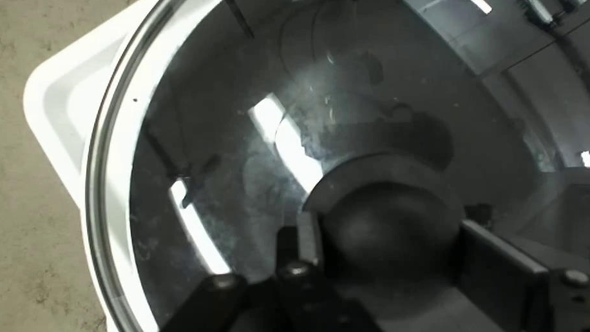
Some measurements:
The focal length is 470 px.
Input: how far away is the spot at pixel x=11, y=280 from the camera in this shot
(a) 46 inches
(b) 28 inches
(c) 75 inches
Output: (a) 46 inches
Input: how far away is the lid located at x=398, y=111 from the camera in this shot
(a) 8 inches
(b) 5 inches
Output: (a) 8 inches
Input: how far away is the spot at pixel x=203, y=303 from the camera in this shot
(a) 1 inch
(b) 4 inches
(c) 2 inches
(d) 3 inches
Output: (b) 4 inches
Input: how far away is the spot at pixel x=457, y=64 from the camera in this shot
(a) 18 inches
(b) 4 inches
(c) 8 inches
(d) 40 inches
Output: (c) 8 inches
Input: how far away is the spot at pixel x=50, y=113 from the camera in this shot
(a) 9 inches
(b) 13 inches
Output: (b) 13 inches
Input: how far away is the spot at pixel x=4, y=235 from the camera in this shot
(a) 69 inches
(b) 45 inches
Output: (b) 45 inches
